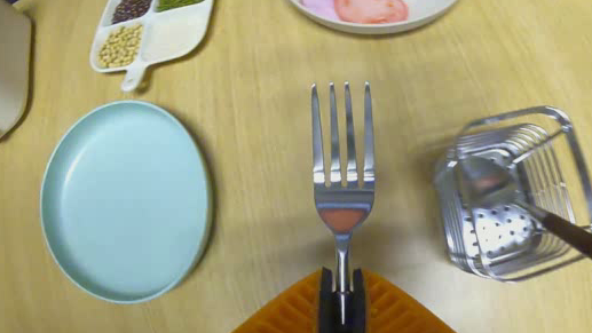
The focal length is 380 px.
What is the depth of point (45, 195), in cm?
28.7
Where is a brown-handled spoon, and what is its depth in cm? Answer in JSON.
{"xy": [489, 189], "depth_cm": 26.1}
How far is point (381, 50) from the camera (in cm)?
34.0
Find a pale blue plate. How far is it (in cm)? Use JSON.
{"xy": [123, 191], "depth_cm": 30.8}
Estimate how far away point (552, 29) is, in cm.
33.1
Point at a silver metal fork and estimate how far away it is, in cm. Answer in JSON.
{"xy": [347, 217], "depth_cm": 14.9}
